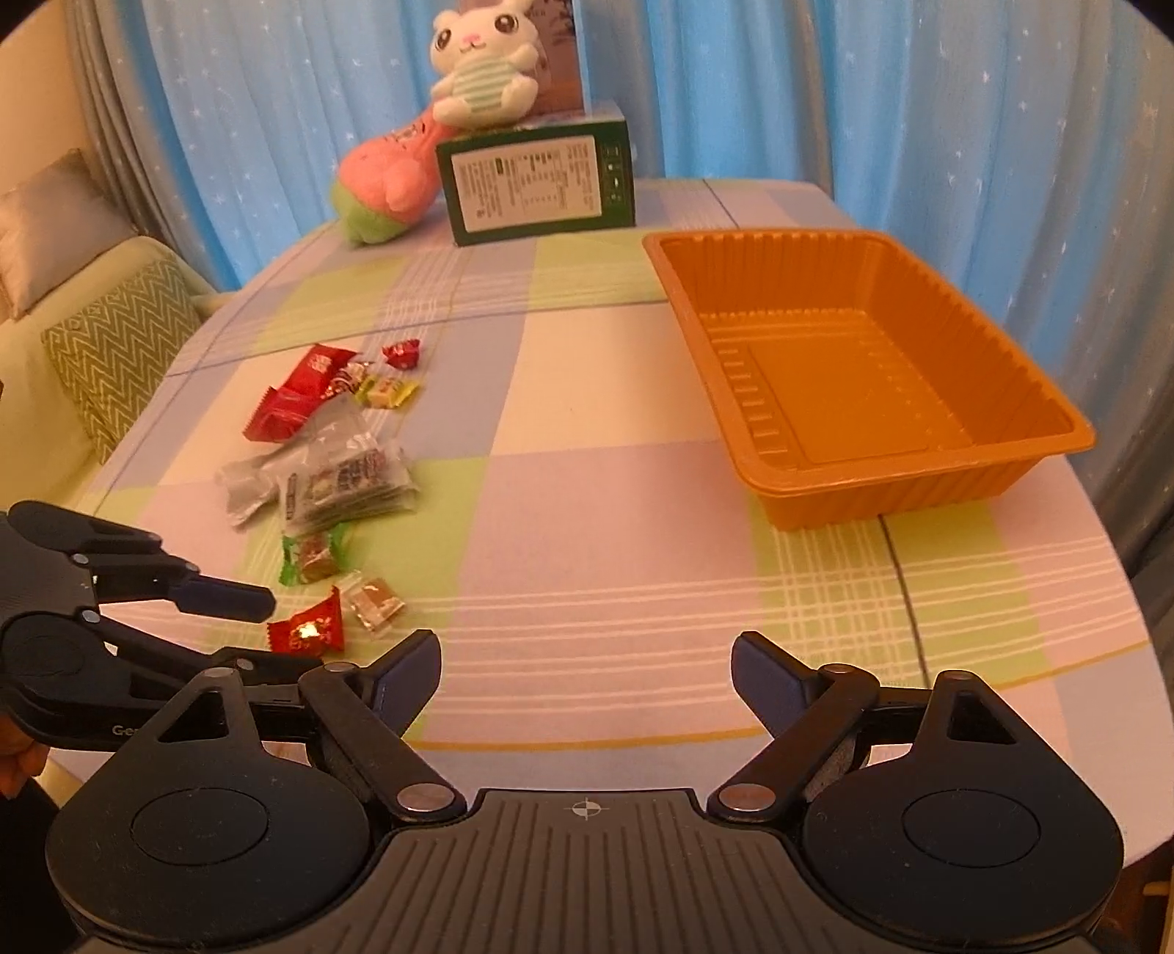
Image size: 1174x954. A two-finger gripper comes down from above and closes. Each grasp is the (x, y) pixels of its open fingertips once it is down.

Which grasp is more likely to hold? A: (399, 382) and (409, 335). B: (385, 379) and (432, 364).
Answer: A

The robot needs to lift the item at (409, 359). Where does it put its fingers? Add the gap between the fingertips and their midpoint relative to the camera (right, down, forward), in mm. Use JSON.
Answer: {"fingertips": [[379, 355], [439, 363]], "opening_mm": 61, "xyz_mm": [-135, -114, 397]}

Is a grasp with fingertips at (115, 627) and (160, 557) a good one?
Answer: No

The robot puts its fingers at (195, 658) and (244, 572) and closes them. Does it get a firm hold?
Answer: No

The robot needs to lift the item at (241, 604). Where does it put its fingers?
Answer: [[200, 559], [211, 636]]

